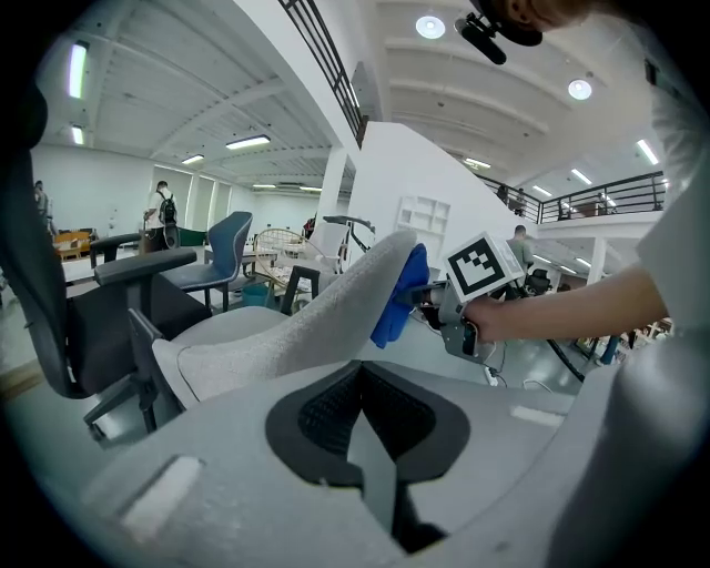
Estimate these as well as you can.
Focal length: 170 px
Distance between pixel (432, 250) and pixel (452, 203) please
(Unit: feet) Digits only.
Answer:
3.6
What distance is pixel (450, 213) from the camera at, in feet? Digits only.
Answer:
10.1
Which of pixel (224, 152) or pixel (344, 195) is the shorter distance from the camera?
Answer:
pixel (224, 152)
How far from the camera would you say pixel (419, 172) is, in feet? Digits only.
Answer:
10.0
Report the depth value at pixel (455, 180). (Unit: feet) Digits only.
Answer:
9.7
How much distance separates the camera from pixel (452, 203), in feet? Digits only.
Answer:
10.0
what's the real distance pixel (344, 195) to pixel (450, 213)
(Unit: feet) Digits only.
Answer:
13.6
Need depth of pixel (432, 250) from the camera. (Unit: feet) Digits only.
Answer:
10.7
